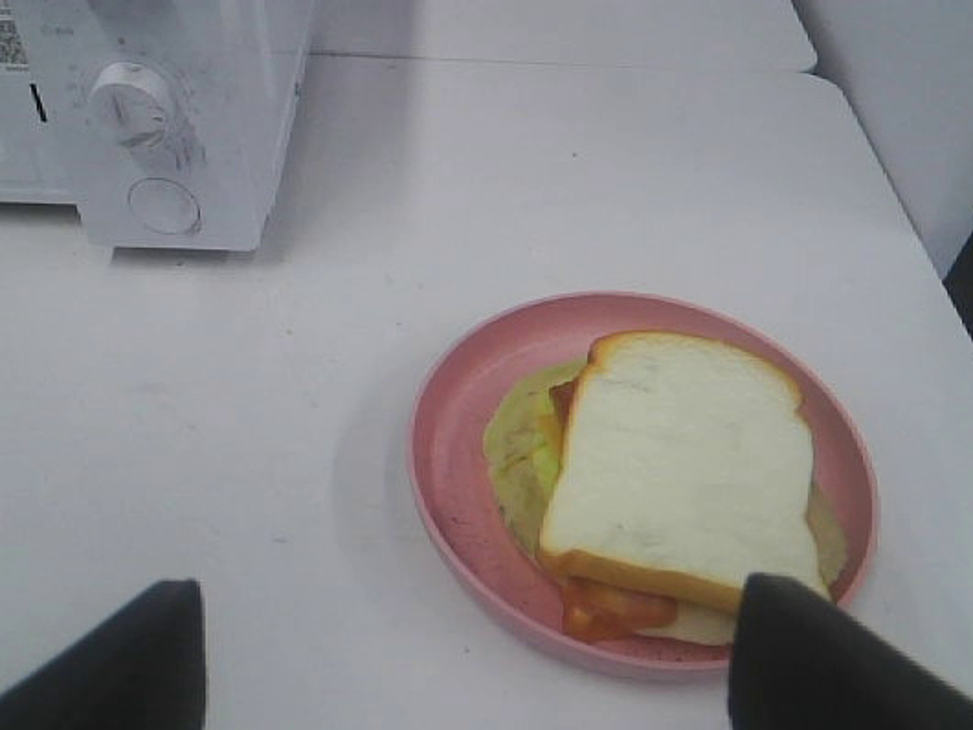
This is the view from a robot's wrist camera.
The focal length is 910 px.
> How far ahead of the fingertips, along the gripper's axis, is the pink plate at (529, 338) (centimeters)? Round it. Spell it out.
Thirty-six centimetres.
> To grab the sandwich at (650, 459), do I steer left or right?
Right.
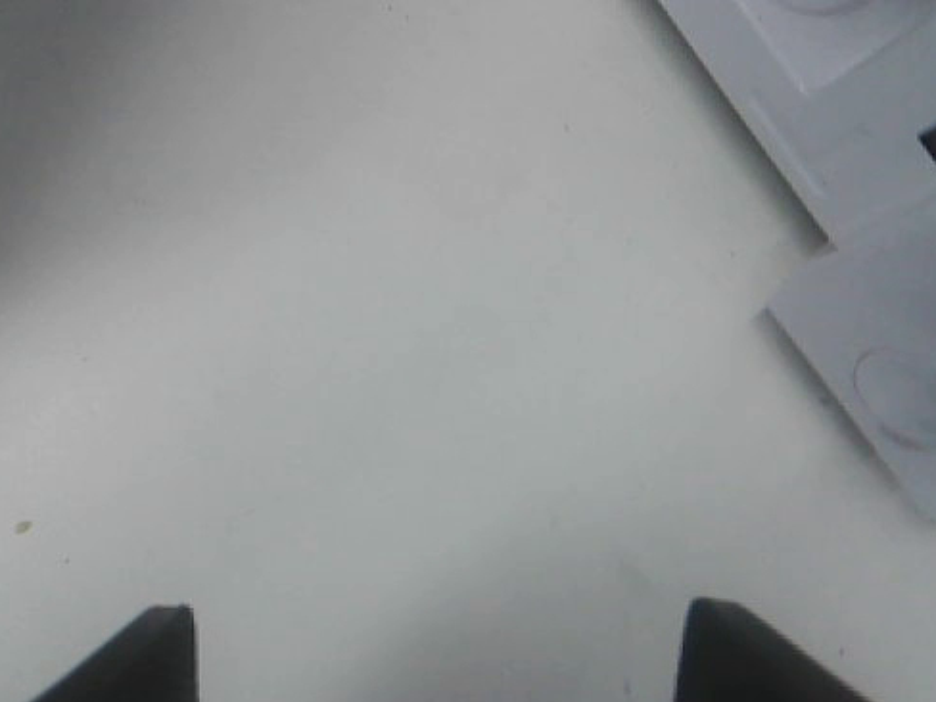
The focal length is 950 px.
> How far ahead of the fingertips, along the gripper's axis, is the round button at (910, 401) (centimeters)? Round it. Spell it out.
Seventeen centimetres.
> To grab the round button at (910, 401), do I steer left or right?
Right.
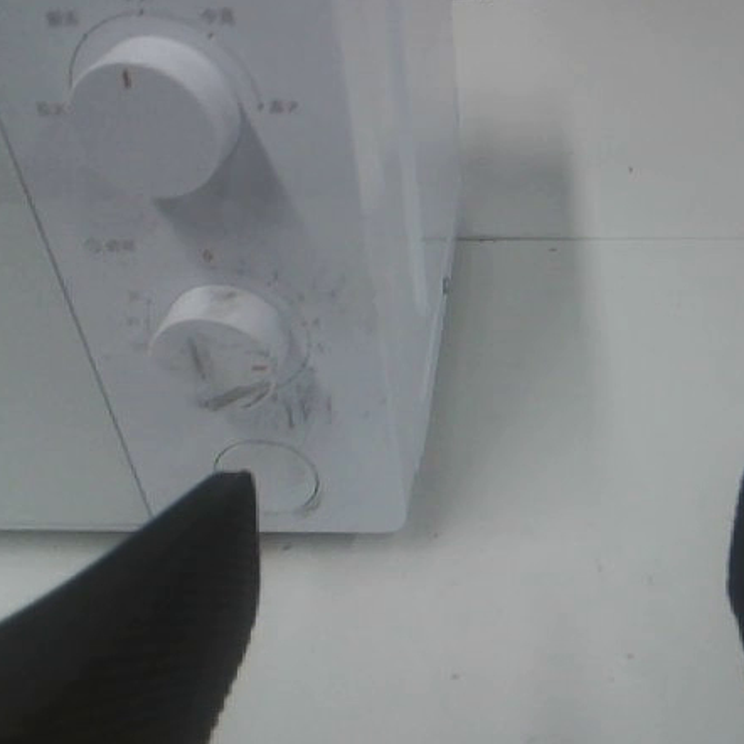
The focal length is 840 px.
> How far ahead of the fingertips, along the gripper's axis, is the round button at (154, 108) (centimeters)? Round it. Spell it out.
Eleven centimetres.
> To grab the round button at (154, 108), do I steer left or right?
Left.
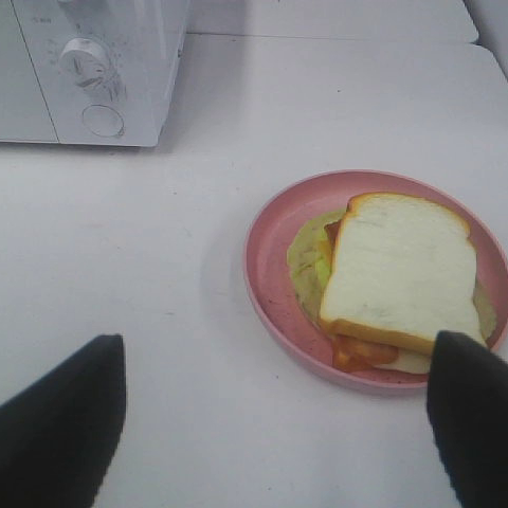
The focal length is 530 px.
> How far ahead of the fingertips, along the gripper's axis, is the pink plate at (316, 195) (centimeters)? Round it. Spell it out.
Thirty-six centimetres.
> To grab the round button at (103, 121), do I steer left or right?
Left.
